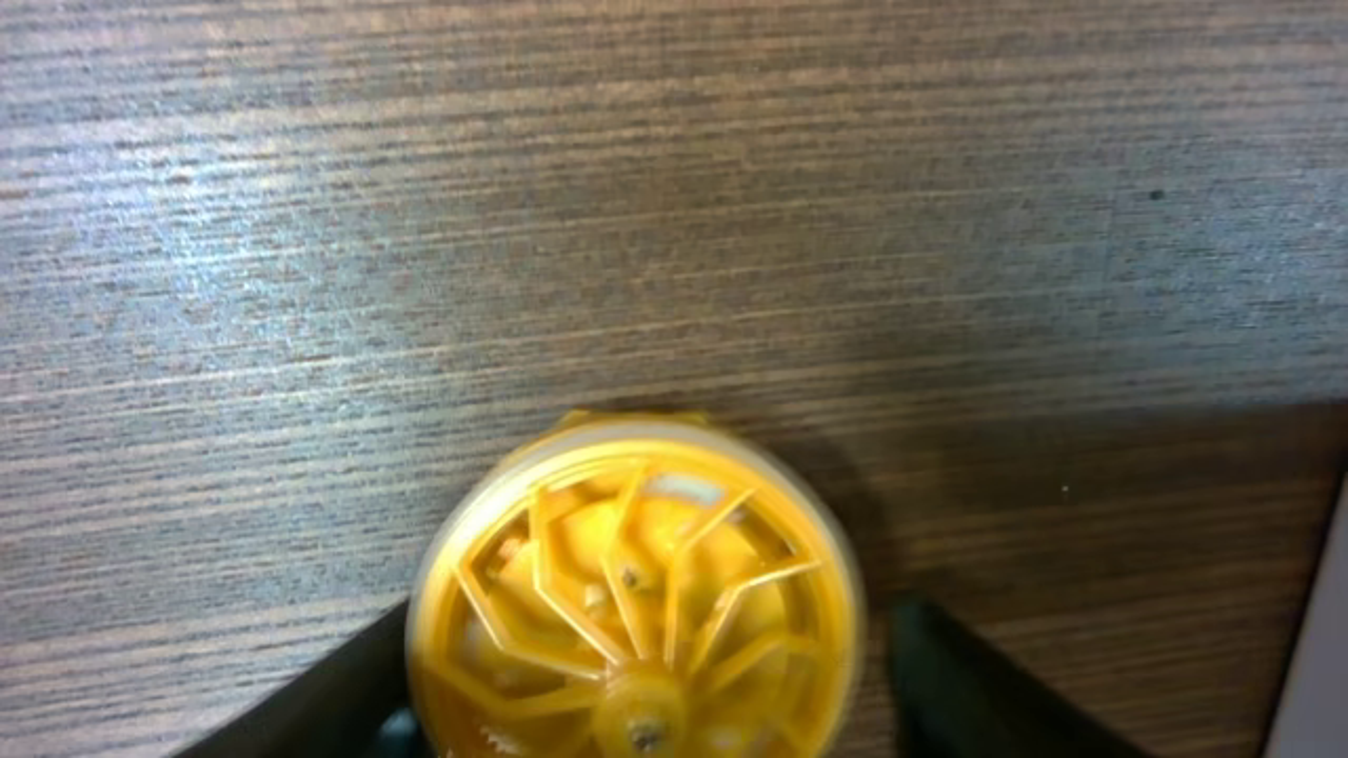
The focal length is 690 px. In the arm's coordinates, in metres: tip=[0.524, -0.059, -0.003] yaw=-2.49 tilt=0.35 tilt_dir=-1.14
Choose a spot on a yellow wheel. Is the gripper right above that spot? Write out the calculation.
Yellow wheel: at (630, 559)
Going straight down, the gripper lands at: (667, 622)
Gap right in the image ≈ -0.006 m
Gap up in the image ≈ 0.016 m
Image right, in the arm's axes = (cos(yaw), sin(yaw)) = (cos(-2.49), sin(-2.49)) = (-0.795, -0.606)
Image up, in the arm's axes = (-sin(yaw), cos(yaw)) = (0.606, -0.795)
Move = gap right × image right + gap up × image up = -0.006 × (-0.795, -0.606) + 0.016 × (0.606, -0.795) = (0.014, -0.009) m
Target = tip + move = (0.524, -0.059) + (0.014, -0.009) = (0.538, -0.068) m
Length of the move = √(0.014² + (-0.009)²) = 0.017 m
Lined up (within 0.02 m)? 0.017 < 0.02, so yes
